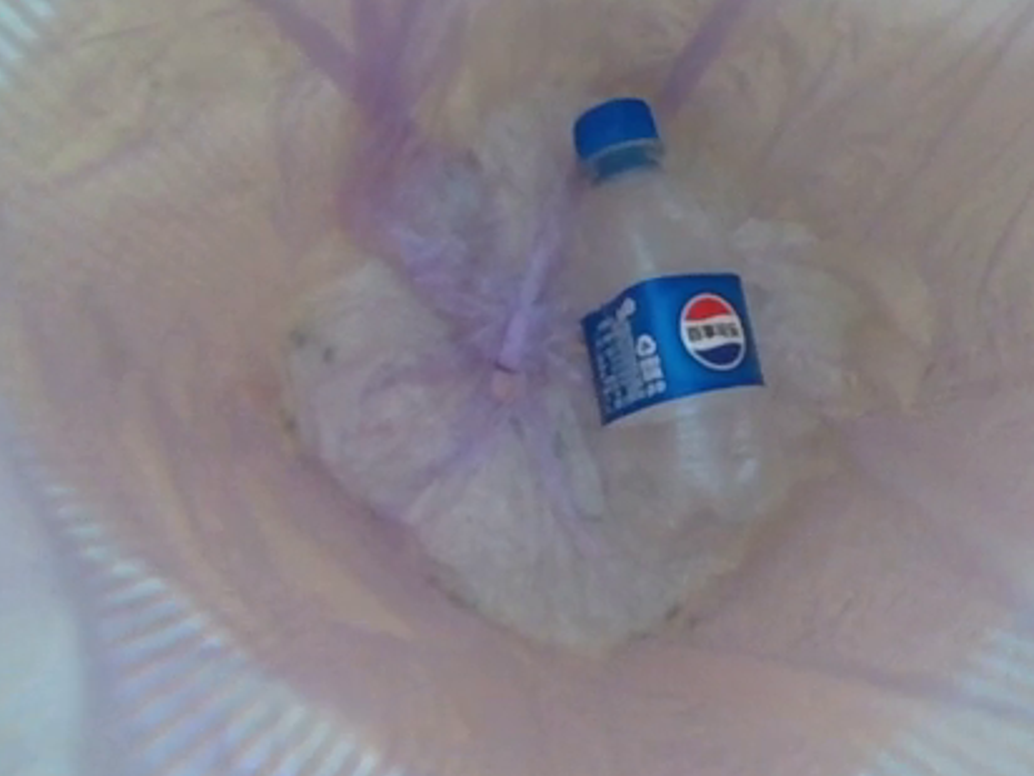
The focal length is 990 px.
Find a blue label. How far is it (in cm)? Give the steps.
Position in the image: (674, 341)
Edges: (592, 362), (749, 321)
Apparent span = sqrt((749 - 592)^2 + (362 - 321)^2) = 162 px
Actual span ≈ 5.8 cm
Depth = focal length * actual span / apparent span = 990 * 5.8 / 162 = 35.4 cm
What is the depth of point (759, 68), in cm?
30.1
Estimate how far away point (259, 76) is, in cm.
27.0
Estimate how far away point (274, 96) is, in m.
0.28
